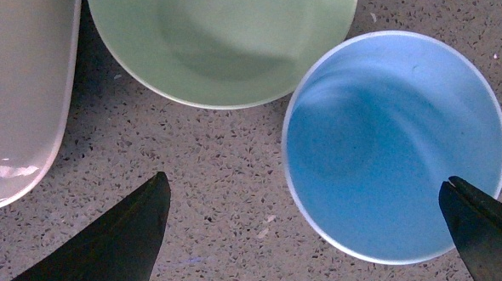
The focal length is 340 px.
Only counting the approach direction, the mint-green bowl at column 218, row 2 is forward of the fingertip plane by 118 millimetres.
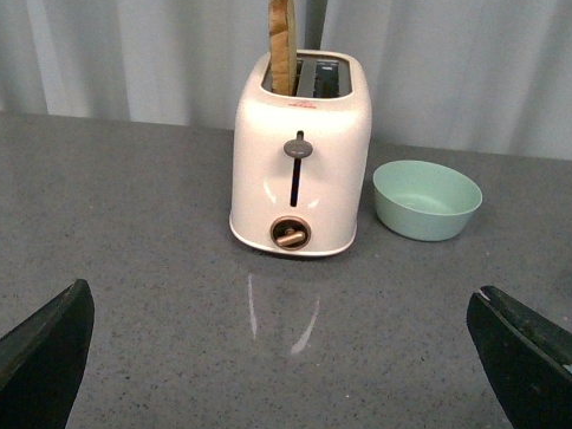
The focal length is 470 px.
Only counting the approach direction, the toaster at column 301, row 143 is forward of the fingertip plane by 286 millimetres.
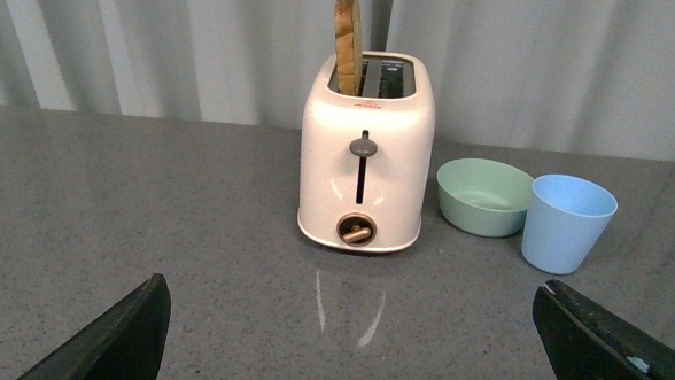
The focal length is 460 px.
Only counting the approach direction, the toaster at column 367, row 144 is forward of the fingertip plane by 284 millimetres.
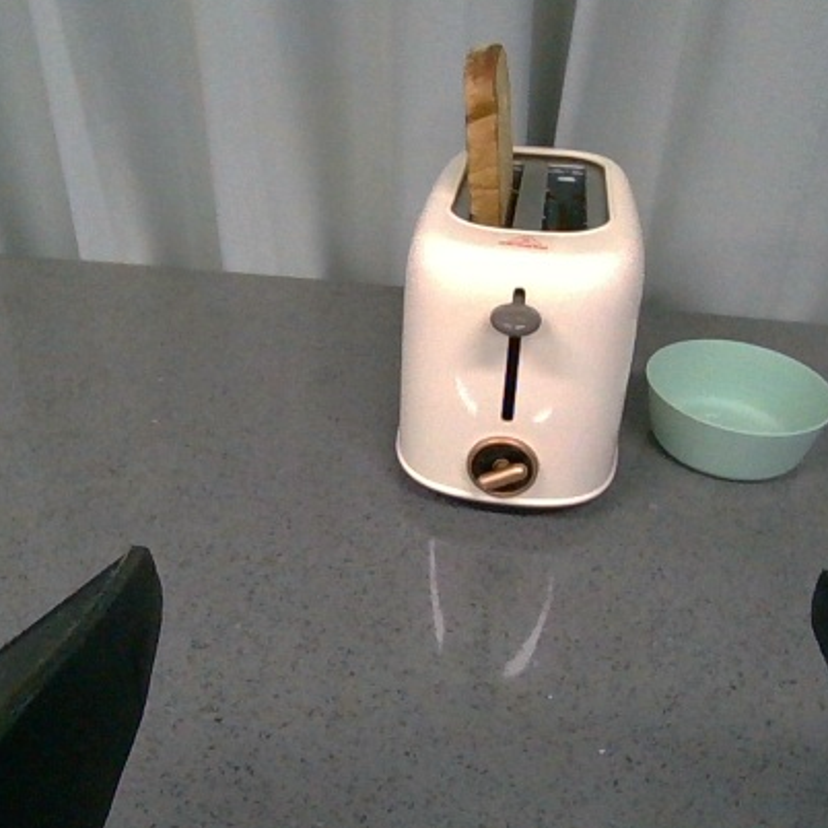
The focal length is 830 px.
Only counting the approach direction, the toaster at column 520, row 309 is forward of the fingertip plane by 286 millimetres.
